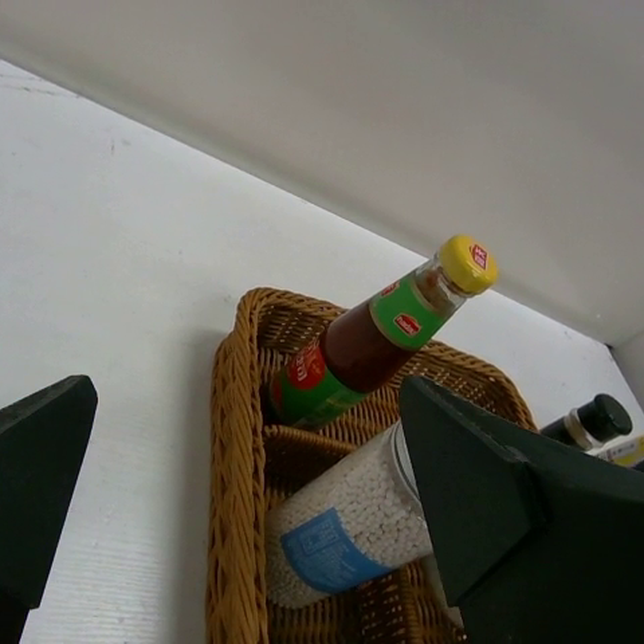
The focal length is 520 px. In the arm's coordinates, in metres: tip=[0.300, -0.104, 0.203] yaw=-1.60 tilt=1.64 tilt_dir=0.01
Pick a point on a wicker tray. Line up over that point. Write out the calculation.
Wicker tray: pixel (260, 462)
Where the gripper would land: (70, 583)
Error right in the picture ≈ 0.077 m
Error up in the picture ≈ 0.062 m
Picture right, in the arm's axes = (cos(yaw), sin(yaw)) = (cos(-1.60), sin(-1.60)) = (-0.029, -1.000)
Picture up, in the arm's axes = (-sin(yaw), cos(yaw)) = (1.000, -0.029)
Move = error right × picture right + error up × picture up = 0.077 × (-0.029, -1.000) + 0.062 × (1.000, -0.029) = (0.060, -0.079) m
Target = tip + move = (0.300, -0.104) + (0.060, -0.079) = (0.360, -0.183) m
Length of the move = √(0.060² + (-0.079)²) = 0.099 m
Already lined up (within 0.02 m)? 0.099 ≥ 0.02, so no
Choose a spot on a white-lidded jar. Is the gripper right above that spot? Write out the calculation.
White-lidded jar: pixel (353, 526)
Where the gripper would land: (70, 583)
Error right in the picture ≈ 0.102 m
Error up in the picture ≈ 0.012 m
Picture right, in the arm's axes = (cos(yaw), sin(yaw)) = (cos(-1.60), sin(-1.60)) = (-0.029, -1.000)
Picture up, in the arm's axes = (-sin(yaw), cos(yaw)) = (1.000, -0.029)
Move = error right × picture right + error up × picture up = 0.102 × (-0.029, -1.000) + 0.012 × (1.000, -0.029) = (0.009, -0.102) m
Target = tip + move = (0.300, -0.104) + (0.009, -0.102) = (0.309, -0.206) m
Length of the move = √(0.009² + (-0.102)²) = 0.102 m
Lined up (within 0.02 m)? 0.102 ≥ 0.02, so no
